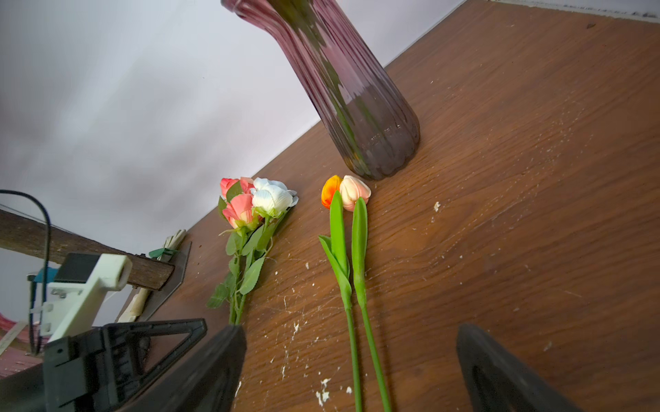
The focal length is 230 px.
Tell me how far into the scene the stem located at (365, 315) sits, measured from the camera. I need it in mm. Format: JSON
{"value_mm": 194}
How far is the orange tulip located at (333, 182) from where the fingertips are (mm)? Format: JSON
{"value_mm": 234}
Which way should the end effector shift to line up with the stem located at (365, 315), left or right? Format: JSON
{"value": "right"}
